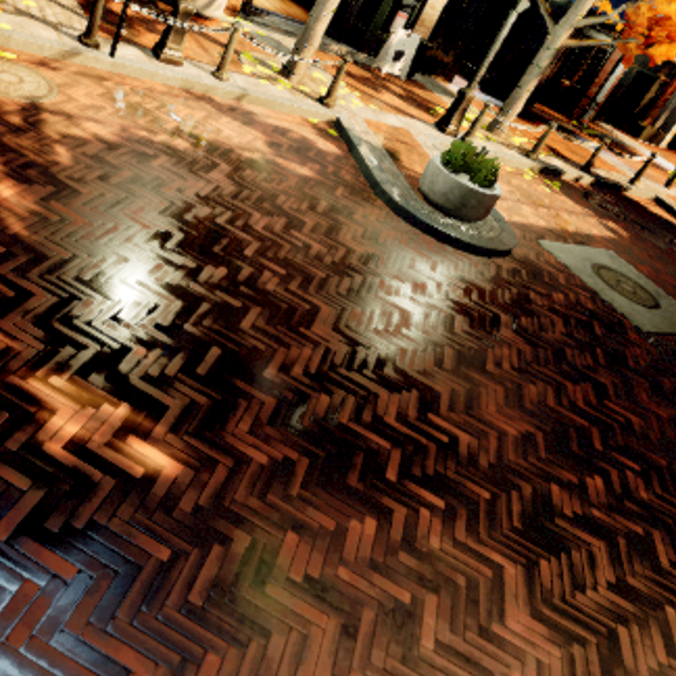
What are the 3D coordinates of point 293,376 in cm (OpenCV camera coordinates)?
(-36, 26, 502)

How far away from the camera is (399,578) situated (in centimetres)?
407

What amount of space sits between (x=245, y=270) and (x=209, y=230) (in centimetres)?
61

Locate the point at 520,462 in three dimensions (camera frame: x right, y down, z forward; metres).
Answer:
(1.38, 0.92, 5.56)

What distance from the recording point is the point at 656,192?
1701 cm

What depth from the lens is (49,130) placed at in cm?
617

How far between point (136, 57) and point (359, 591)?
7522 mm

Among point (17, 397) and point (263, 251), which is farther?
point (263, 251)

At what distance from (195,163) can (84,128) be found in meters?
1.23

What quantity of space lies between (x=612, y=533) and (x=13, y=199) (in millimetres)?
5264

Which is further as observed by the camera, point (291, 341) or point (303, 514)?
point (291, 341)

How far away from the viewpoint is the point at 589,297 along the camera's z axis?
9299 mm

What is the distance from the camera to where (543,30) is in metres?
17.9

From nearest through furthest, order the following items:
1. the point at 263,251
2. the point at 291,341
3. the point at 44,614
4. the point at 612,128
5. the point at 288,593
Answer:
the point at 44,614 < the point at 288,593 < the point at 291,341 < the point at 263,251 < the point at 612,128

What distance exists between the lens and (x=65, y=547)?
320 centimetres

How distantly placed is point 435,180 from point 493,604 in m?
5.71

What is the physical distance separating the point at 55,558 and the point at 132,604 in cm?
42

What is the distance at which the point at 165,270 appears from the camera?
529cm

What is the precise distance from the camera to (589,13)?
1818cm

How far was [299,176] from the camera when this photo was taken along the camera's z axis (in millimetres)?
8133

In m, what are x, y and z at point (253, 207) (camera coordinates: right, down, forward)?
(-0.91, -1.40, 6.89)

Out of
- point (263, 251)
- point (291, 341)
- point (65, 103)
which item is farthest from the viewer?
point (65, 103)

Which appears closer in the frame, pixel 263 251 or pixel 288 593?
pixel 288 593
